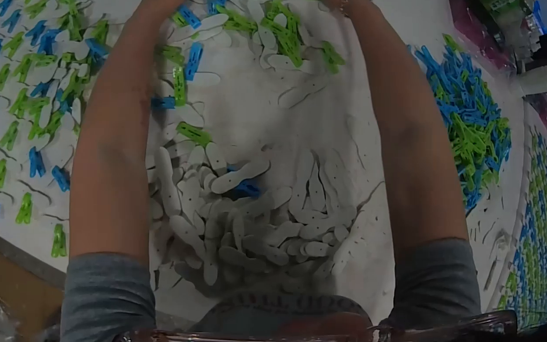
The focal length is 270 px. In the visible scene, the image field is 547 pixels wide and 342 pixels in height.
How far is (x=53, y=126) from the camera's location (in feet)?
0.99

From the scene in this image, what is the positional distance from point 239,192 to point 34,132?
0.33m

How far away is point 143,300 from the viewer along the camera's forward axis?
178 millimetres

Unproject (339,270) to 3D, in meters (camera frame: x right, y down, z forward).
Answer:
(0.109, 0.153, 0.396)

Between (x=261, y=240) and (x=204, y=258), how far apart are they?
0.08m

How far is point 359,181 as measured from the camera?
40.6 cm

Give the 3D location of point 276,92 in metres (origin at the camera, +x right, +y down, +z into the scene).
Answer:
(0.007, -0.114, 0.381)

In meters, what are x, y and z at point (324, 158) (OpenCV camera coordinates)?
(0.076, -0.019, 0.393)

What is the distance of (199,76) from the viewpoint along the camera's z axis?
359 millimetres

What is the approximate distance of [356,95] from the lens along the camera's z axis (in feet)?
1.34

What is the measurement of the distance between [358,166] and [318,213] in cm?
9.8

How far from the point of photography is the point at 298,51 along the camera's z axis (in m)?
0.38

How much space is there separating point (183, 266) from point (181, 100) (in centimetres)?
21.8

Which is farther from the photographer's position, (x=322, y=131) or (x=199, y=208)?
(x=322, y=131)

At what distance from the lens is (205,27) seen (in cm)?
33.4

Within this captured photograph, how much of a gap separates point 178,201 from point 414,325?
0.28m

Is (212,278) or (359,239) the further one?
(359,239)

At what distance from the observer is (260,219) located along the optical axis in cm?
35.3

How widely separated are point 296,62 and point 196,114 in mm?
165

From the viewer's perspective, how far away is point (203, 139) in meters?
0.34
